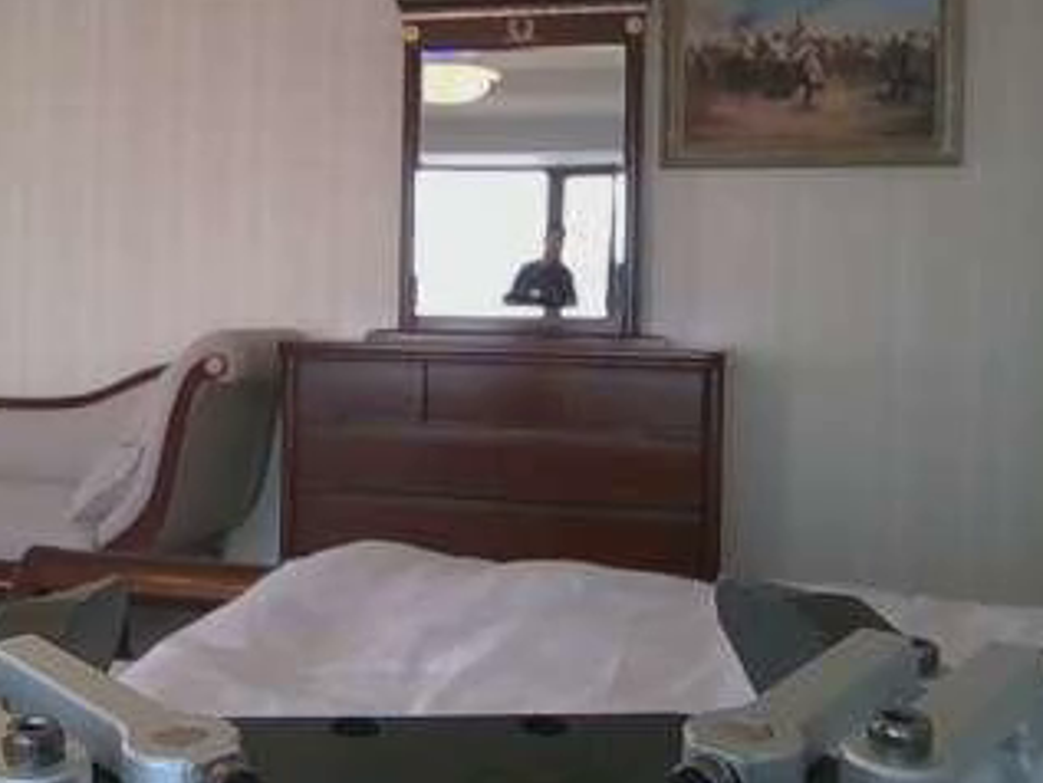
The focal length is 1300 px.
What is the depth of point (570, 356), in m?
3.235
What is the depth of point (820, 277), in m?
3.506
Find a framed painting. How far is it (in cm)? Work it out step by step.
Position in the image: (804, 57)
Opposite edges: (666, 55), (959, 55)
Apparent span = 959 − 666 = 293 px
Actual span ≈ 75.7 cm
Depth = focal length × actual span / apparent span = 1300 × 75.7 / 293 = 335.9 cm
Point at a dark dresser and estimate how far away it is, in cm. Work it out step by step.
Position in the image: (528, 445)
Opposite edges: (283, 442), (721, 461)
Apparent span = √((721 − 283)² + (461 − 442)²) = 438 px
Actual span ≈ 111.4 cm
Depth = focal length × actual span / apparent span = 1300 × 111.4 / 438 = 330.6 cm
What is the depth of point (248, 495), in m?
3.596
